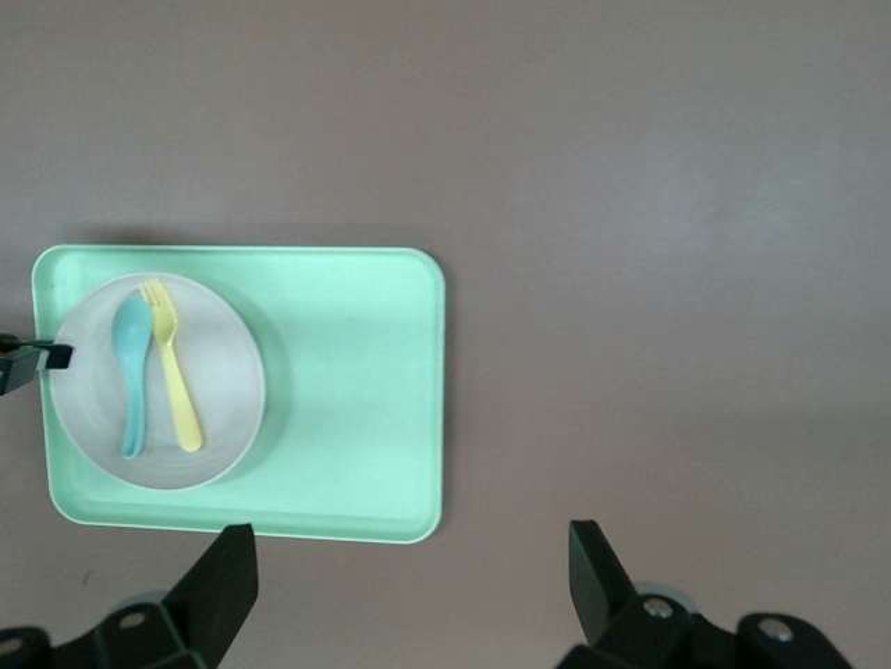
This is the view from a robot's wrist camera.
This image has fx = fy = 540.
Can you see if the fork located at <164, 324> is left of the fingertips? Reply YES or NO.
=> YES.
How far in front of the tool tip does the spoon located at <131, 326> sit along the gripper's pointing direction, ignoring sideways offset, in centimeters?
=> 31.0
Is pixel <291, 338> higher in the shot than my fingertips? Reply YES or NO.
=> YES.
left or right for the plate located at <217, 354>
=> left
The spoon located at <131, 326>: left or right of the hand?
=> left
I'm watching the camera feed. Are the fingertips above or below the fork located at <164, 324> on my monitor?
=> Below.
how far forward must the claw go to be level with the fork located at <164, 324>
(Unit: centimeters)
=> 32.0
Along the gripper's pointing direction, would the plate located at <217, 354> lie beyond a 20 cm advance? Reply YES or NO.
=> YES.
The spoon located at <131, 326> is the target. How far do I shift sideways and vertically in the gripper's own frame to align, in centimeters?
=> left by 26.3; up by 3.3
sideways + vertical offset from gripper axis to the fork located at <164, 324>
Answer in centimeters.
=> left by 23.8; up by 3.4
